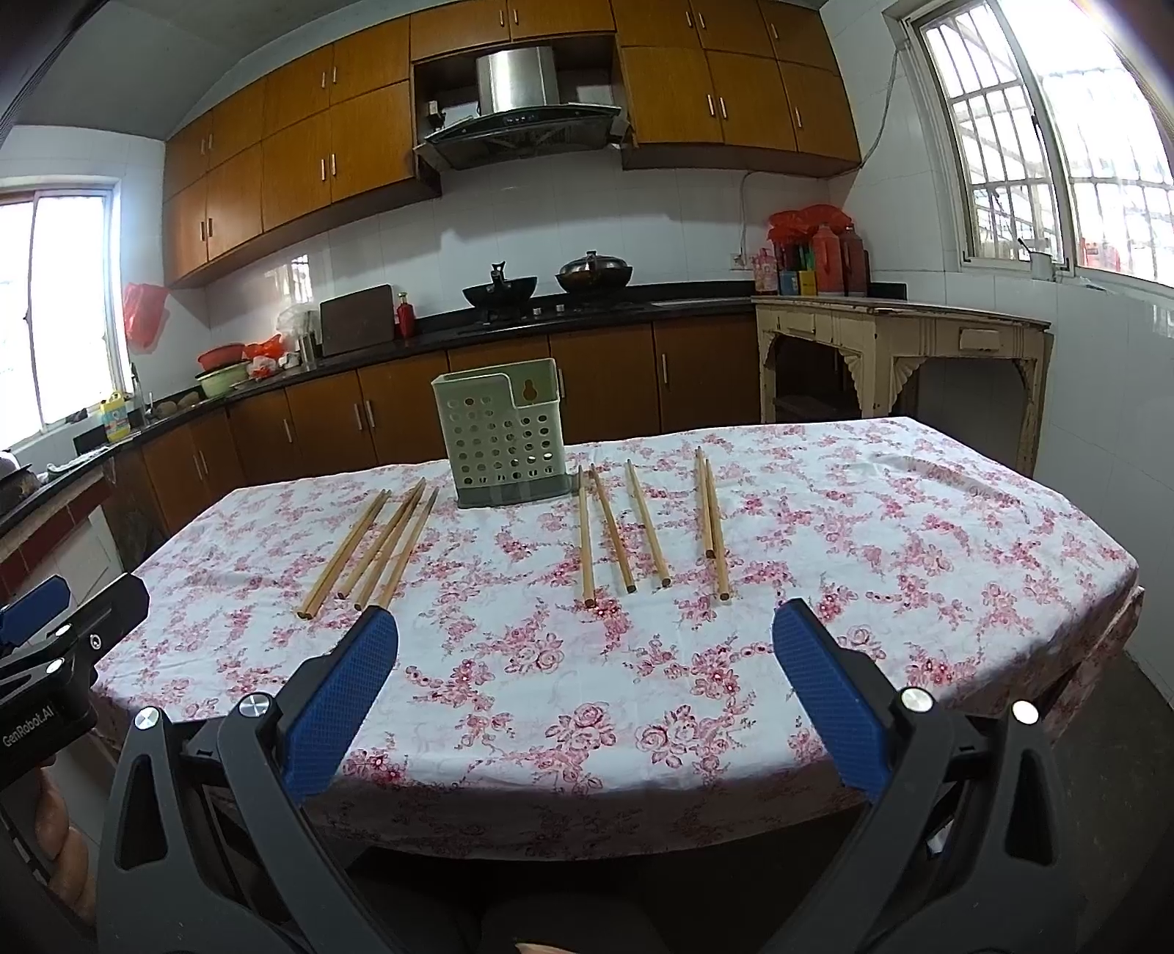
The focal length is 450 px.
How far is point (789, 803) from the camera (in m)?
0.174
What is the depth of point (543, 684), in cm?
25.0
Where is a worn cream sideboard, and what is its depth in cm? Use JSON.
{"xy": [882, 339], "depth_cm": 81.1}
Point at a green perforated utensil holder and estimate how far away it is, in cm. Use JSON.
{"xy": [499, 415], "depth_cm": 45.6}
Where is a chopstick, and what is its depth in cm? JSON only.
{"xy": [637, 492], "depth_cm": 47.8}
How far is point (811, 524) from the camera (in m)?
0.380
